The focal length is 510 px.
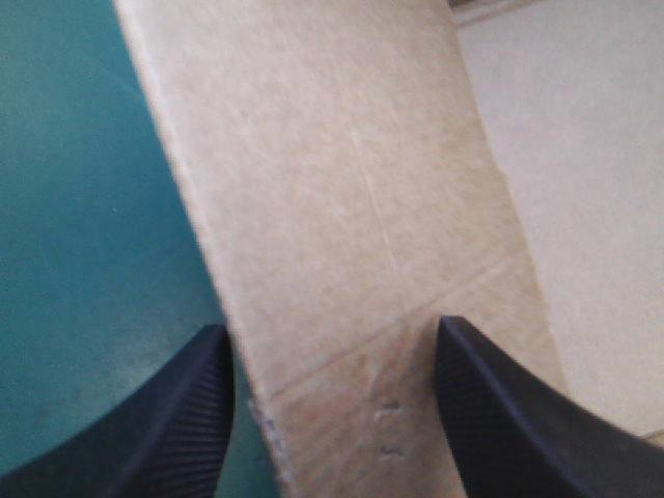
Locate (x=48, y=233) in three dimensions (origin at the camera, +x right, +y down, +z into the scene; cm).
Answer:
(-11.1, 0.4, 20.5)

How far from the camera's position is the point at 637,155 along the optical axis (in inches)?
7.34

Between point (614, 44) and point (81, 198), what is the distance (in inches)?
8.16

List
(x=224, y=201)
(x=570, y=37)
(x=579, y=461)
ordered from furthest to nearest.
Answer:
1. (x=570, y=37)
2. (x=224, y=201)
3. (x=579, y=461)

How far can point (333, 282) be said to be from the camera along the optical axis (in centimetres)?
10.9

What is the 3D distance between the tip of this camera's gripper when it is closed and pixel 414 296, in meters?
0.024

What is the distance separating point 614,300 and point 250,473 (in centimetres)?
15.4

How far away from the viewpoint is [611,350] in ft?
0.625

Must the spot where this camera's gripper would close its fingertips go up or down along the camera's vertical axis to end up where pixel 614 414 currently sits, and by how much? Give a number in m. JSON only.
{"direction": "down", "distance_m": 0.039}

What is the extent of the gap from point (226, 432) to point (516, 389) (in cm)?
6.2

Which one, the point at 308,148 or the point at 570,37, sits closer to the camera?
the point at 308,148

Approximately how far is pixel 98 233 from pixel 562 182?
0.178m

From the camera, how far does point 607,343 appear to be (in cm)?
19.1

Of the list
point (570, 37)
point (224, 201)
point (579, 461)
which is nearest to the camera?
point (579, 461)

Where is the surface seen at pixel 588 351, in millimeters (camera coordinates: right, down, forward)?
(96, 47, 191)

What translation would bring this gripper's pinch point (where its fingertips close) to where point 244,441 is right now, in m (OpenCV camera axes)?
(-0.035, 0.055, 0.085)

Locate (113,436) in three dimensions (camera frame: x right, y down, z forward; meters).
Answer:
(-0.031, 0.030, 0.074)

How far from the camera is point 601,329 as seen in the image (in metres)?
0.190

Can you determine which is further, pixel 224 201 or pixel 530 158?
pixel 530 158

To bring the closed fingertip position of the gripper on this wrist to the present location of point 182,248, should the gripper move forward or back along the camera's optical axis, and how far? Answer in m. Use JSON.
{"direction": "forward", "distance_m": 0.083}

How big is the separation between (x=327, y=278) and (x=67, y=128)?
145mm

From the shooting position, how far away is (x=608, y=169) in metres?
0.187

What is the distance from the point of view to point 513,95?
18.7 cm

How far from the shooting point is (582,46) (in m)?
0.186

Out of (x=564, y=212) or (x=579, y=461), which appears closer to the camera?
(x=579, y=461)

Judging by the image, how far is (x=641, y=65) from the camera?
185mm

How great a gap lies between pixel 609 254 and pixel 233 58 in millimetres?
154
